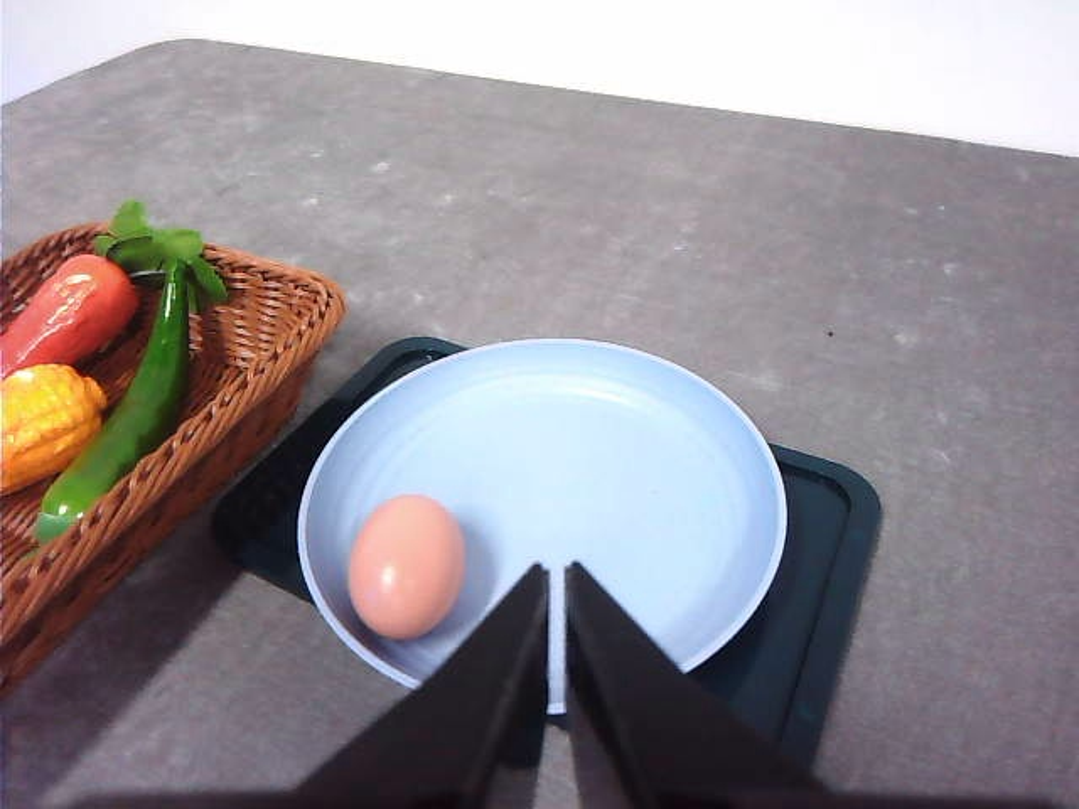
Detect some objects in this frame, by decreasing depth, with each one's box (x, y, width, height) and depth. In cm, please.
brown wicker basket: [0, 224, 344, 470], 40.6 cm
red pepper: [0, 254, 138, 124], 37.9 cm
light blue plate: [298, 339, 488, 374], 35.5 cm
green chili pepper: [35, 260, 154, 284], 35.1 cm
yellow corn: [0, 364, 106, 130], 33.1 cm
black tray: [212, 337, 668, 428], 28.3 cm
pink egg: [347, 494, 117, 145], 27.3 cm

